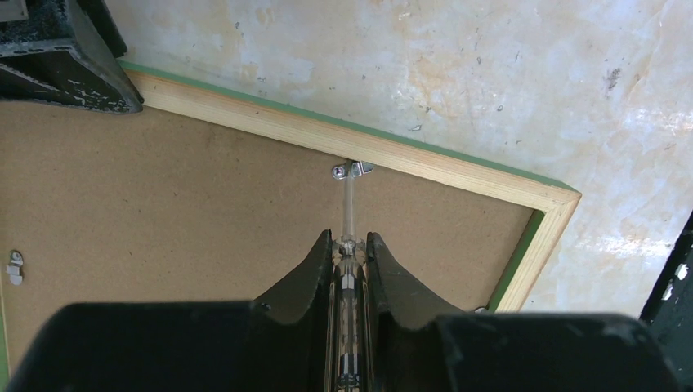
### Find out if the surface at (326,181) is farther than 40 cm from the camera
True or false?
False.

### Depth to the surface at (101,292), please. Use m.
0.225 m.

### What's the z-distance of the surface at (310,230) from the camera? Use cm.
20.9 cm.

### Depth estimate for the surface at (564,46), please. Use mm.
181 mm.

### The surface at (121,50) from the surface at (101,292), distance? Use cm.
15.1 cm.

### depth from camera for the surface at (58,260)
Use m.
0.216 m.

